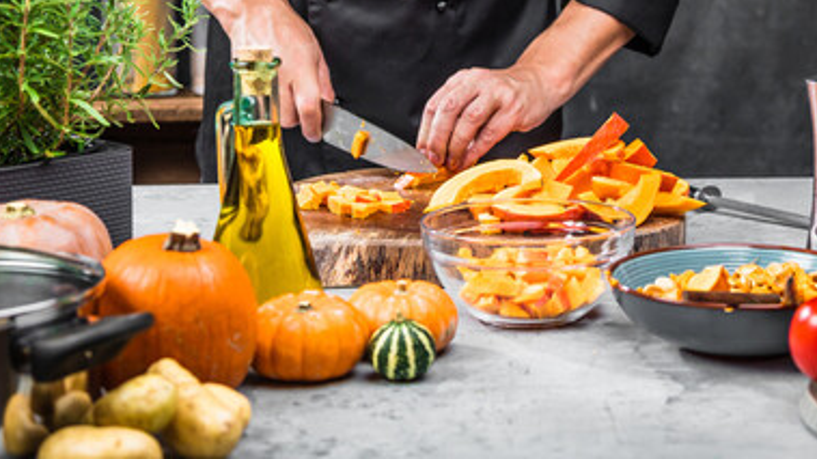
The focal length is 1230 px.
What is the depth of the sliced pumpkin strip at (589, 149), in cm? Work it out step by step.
Opposite edges: (623, 117), (563, 181)
Actual size: about 13.1 cm
Size in pixels = sqrt((623 - 563)^2 + (181 - 117)^2) = 88 px
Distance = focal length * actual size / size in pixels = 1230 * 13.1 / 88 = 183.1 cm
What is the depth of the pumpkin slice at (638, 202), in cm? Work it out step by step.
Opposite edges: (660, 173), (628, 212)
Actual size: about 7.4 cm
Size in pixels = sqrt((660 - 628)^2 + (212 - 173)^2) = 50 px
Distance = focal length * actual size / size in pixels = 1230 * 7.4 / 50 = 182.0 cm
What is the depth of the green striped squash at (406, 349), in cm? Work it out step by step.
Opposite edges: (367, 350), (436, 350)
Actual size: about 6.5 cm
Size in pixels = 436 - 367 = 69 px
Distance = focal length * actual size / size in pixels = 1230 * 6.5 / 69 = 115.9 cm
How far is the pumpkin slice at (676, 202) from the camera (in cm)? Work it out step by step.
Opposite edges: (654, 198), (703, 207)
Actual size: about 7.3 cm
Size in pixels = sqrt((703 - 654)^2 + (207 - 198)^2) = 50 px
Distance = focal length * actual size / size in pixels = 1230 * 7.3 / 50 = 179.6 cm
